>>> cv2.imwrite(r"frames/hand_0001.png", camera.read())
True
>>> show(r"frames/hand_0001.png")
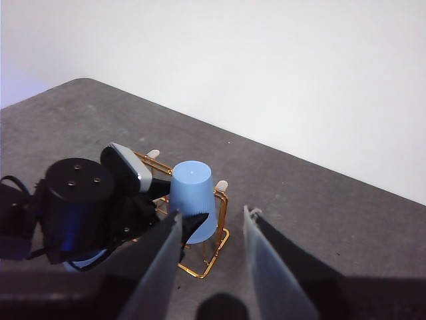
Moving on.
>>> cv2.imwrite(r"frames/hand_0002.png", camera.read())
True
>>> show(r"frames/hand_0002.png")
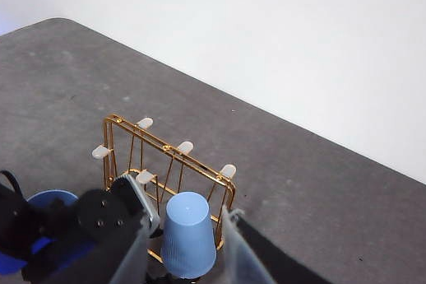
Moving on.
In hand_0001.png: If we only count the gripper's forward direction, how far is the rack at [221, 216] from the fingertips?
36.0 cm
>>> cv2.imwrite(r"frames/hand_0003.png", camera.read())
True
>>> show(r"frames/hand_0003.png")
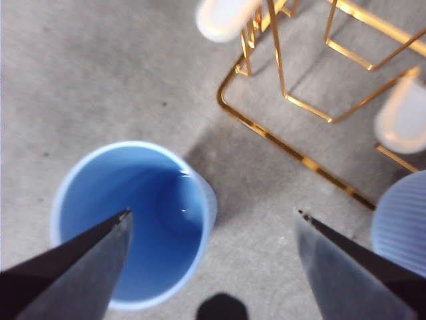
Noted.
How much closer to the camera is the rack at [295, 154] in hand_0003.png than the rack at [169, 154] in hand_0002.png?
30.2 cm
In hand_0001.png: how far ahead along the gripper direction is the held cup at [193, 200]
17.4 cm
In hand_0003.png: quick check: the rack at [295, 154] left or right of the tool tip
right
